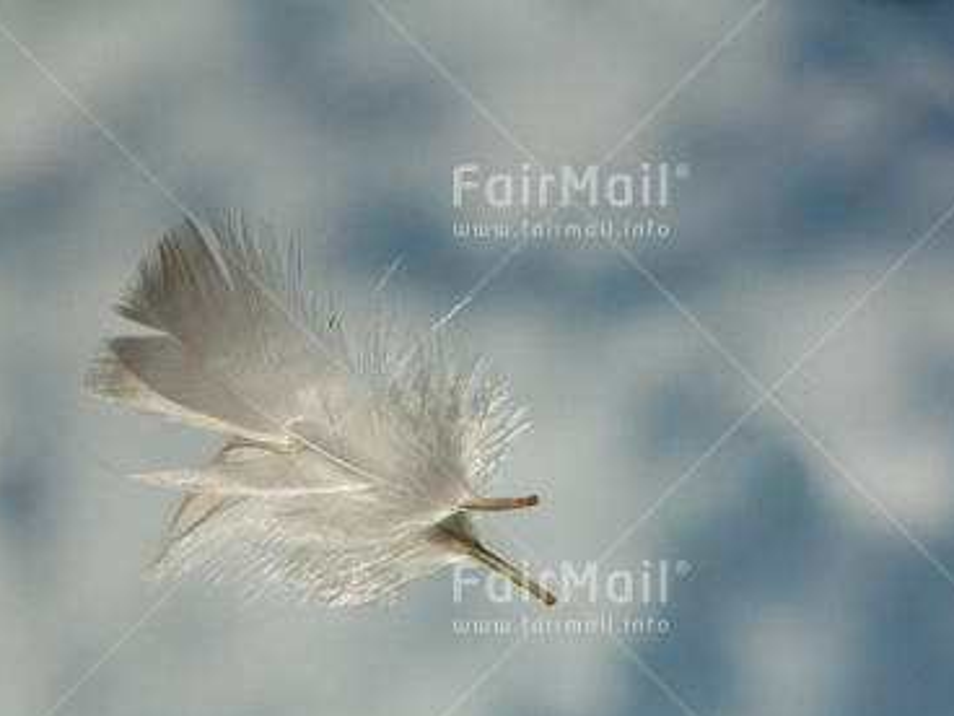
> What's the overall length of the white feather at (x=304, y=426)?
(A) 11 cm
(B) 6 cm
(B) 6 cm
> To grasp the white feather at (x=304, y=426), what opening width is needed?
(A) 2 cm
(B) 4 cm
(C) 6 cm
(B) 4 cm
> Could you estimate how far the white feather at (x=304, y=426) is from the camera?
(A) 37 cm
(B) 21 cm
(C) 67 cm
(B) 21 cm
